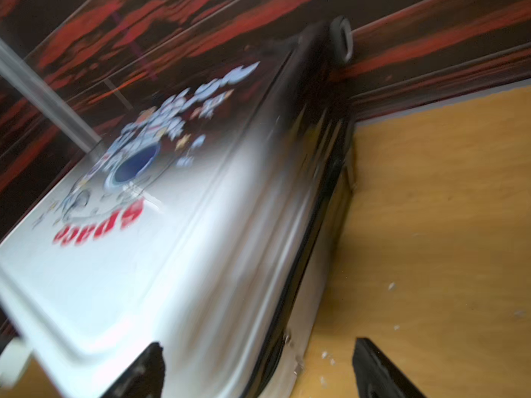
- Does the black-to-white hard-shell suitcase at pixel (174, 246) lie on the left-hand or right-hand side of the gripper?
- Left
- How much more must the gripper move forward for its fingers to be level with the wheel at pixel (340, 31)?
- About 29.4 cm
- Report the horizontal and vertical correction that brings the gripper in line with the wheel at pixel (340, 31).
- 10.5 cm right, then 13.0 cm up
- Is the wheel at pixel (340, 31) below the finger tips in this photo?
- No
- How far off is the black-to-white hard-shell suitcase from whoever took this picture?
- About 15.5 cm
